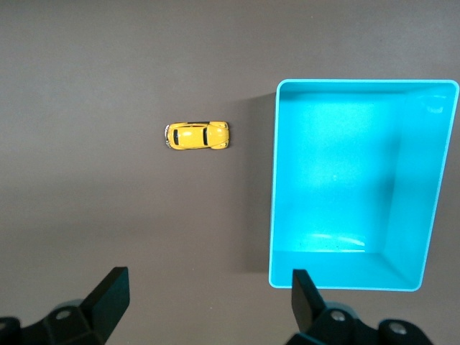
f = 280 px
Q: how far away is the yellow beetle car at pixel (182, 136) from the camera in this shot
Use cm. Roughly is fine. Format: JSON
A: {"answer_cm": 47}
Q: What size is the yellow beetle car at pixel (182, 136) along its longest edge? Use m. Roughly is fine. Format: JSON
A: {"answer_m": 0.11}
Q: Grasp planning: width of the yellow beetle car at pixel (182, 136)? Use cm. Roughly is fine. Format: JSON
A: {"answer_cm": 4}
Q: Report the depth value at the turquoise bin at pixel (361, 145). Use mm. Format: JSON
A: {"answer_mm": 488}
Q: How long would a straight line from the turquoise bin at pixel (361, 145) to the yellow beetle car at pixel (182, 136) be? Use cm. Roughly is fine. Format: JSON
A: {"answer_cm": 31}
